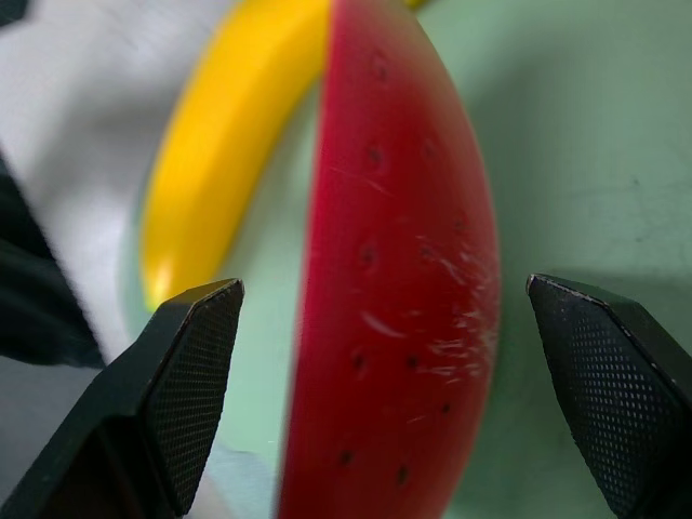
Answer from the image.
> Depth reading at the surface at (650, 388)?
The depth is 2.4 in.
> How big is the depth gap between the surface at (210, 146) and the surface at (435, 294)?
It's 3.2 in deeper.
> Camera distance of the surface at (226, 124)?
It's 5.9 in away.
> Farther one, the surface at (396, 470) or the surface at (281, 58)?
The surface at (281, 58) sits farther back.
